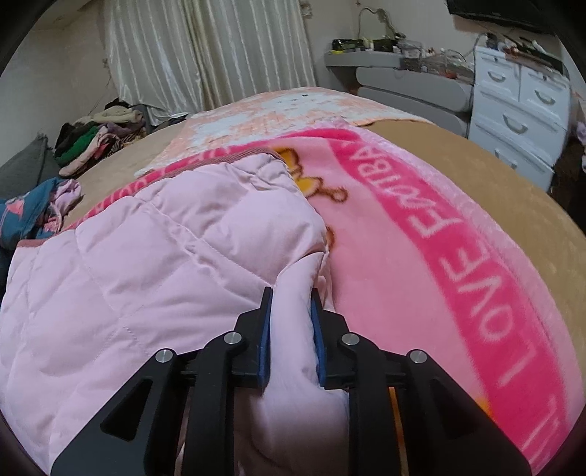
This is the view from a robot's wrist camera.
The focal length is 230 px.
**Question:** What's the front-to-back distance from the surface at 194,341 to the fuzzy pink fleece blanket at 458,264, relative to the camera?
**Answer:** Roughly 3.2 centimetres farther from the camera.

**Question:** Who's closer to the camera, the surface at 411,200 or the pale pink quilted padded jacket at 154,256?
**Answer:** The closer one is the pale pink quilted padded jacket at 154,256.

**Question:** Depth difference? the surface at 348,71 vs. the surface at 241,110.
**Answer:** I'd say 91.2 centimetres.

**Question:** Please determine how far apart the surface at 394,351 and the fuzzy pink fleece blanket at 458,264 are.
**Answer:** Around 9.0 centimetres.

**Question:** What's the depth to the surface at 394,69?
**Answer:** Looks like 107.9 centimetres.

**Question:** Need the farther of the surface at 394,351 and the surface at 421,272 from the camera.
**Answer:** I'd go with the surface at 421,272.

